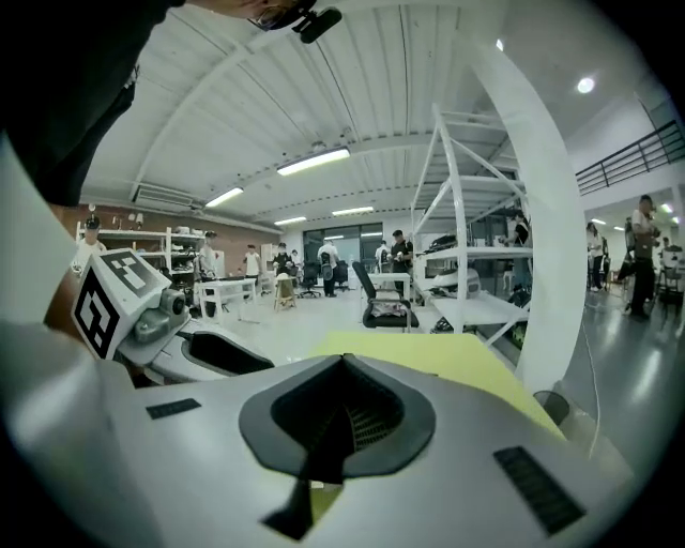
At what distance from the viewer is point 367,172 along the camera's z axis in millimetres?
3149

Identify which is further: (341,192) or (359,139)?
(341,192)

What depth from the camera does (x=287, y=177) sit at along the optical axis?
309.6cm

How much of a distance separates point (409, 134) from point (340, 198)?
275.4 cm

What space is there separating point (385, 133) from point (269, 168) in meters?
2.219

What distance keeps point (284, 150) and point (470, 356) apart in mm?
3272

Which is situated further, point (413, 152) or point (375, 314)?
point (413, 152)

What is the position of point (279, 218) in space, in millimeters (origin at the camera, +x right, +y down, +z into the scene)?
(-2104, -1891, 5077)

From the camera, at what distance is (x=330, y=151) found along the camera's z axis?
1944 mm

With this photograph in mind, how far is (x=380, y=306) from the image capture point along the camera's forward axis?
4.895ft

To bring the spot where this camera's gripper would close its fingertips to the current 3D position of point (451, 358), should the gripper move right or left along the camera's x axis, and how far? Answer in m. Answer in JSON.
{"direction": "right", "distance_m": 0.347}

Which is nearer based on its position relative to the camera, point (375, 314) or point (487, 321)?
point (487, 321)

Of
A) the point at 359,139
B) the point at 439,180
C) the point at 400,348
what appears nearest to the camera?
the point at 400,348

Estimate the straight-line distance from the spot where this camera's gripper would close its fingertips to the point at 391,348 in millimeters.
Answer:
510

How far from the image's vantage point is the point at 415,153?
7.849ft

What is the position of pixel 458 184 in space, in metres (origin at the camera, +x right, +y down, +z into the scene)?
(0.631, -0.493, 0.703)

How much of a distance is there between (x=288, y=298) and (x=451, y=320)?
134.84 inches

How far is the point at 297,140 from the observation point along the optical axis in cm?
204.0

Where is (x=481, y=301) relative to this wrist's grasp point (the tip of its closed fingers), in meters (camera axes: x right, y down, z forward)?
(1.147, 0.162, 0.981)

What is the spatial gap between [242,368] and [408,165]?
3834 millimetres

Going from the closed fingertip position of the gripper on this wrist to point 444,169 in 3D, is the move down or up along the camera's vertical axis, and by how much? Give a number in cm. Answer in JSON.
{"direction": "up", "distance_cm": 109.5}

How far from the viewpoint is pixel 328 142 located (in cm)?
216.7

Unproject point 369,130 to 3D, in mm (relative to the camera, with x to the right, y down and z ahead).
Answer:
(397, -2126, 1886)

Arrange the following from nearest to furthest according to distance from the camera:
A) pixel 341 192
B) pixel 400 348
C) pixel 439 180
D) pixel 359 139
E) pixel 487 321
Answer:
1. pixel 400 348
2. pixel 487 321
3. pixel 439 180
4. pixel 359 139
5. pixel 341 192

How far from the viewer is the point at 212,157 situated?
6.426 ft

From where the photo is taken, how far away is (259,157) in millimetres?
2299

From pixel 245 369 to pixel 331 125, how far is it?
9.032ft
